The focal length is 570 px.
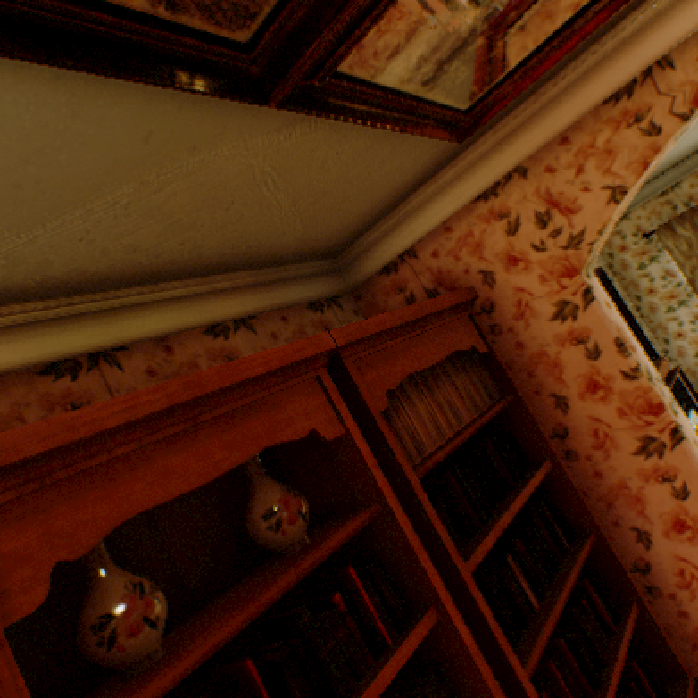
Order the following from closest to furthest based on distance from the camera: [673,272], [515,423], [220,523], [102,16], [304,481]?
[102,16] < [220,523] < [304,481] < [515,423] < [673,272]

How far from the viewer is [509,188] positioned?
3.10 metres

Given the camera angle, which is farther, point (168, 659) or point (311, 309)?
point (311, 309)

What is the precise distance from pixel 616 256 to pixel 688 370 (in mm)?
2112

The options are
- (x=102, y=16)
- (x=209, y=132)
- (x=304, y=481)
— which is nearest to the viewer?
(x=102, y=16)

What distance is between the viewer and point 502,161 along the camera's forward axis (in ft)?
9.99

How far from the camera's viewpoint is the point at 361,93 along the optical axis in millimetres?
1921

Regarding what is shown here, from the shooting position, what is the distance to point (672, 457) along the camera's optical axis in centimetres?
294

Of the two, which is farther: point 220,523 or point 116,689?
point 220,523

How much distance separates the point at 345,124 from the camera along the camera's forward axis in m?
2.15

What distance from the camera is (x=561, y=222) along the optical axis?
2990 millimetres

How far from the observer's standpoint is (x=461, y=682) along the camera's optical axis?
202cm

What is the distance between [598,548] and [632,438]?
62 centimetres

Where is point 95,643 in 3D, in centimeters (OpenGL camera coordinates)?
(-61, -70, -139)

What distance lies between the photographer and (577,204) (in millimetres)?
2927

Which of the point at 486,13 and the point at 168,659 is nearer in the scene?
the point at 168,659

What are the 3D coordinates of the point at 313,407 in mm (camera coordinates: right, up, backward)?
(-126, -204, -2019)

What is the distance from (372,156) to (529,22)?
81 centimetres

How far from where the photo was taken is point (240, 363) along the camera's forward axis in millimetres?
1775

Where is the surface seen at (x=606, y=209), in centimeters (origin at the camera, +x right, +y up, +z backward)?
(129, 70, -286)

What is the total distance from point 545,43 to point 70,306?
7.24 feet

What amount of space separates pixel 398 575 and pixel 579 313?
1.74m

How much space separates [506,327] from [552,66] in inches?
54.2
